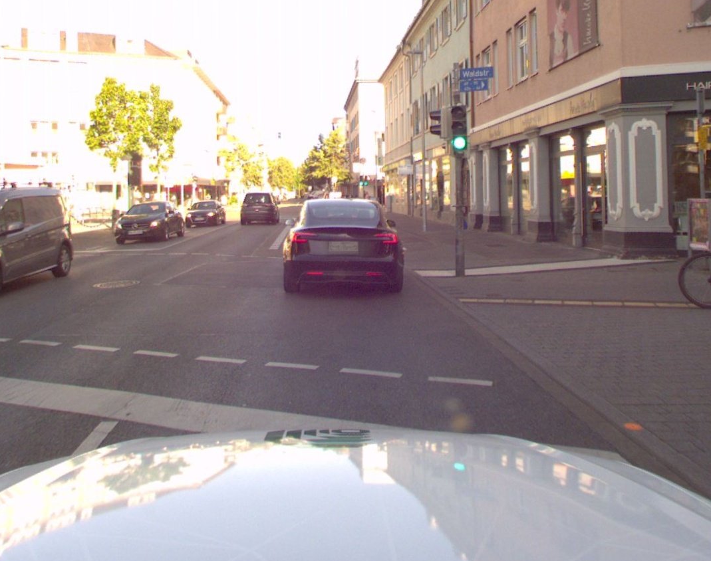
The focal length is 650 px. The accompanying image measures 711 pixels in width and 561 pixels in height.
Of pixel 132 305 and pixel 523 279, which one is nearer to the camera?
pixel 132 305

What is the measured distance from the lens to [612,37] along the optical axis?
45.3 ft

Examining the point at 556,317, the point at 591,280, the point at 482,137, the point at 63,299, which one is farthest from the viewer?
the point at 482,137

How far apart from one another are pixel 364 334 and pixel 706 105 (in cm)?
1003

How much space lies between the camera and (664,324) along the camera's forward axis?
7.56m

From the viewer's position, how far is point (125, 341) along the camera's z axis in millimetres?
6996

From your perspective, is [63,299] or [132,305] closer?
[132,305]

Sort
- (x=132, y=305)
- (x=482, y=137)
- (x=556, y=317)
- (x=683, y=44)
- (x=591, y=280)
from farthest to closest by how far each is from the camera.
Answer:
(x=482, y=137) > (x=683, y=44) > (x=591, y=280) > (x=132, y=305) > (x=556, y=317)

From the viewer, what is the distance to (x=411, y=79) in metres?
39.8

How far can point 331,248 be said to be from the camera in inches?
358

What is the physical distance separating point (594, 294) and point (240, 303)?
16.6 ft

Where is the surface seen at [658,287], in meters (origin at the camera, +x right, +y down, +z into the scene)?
(4.45, 0.04, 10.10)

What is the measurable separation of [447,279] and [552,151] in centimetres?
866

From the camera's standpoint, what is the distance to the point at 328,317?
8.19 metres

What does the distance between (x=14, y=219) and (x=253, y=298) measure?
4473 mm

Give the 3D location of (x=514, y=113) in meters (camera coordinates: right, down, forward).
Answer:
(4.92, -5.24, 20.18)

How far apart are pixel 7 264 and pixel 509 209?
700 inches

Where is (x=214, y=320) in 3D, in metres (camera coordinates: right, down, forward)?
(-1.77, 0.45, 7.99)

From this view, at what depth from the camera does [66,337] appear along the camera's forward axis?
7101 millimetres

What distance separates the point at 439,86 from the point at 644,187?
63.2 ft

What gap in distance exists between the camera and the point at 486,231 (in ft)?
76.3

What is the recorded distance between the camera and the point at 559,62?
16549 mm

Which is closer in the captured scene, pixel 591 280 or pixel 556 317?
pixel 556 317
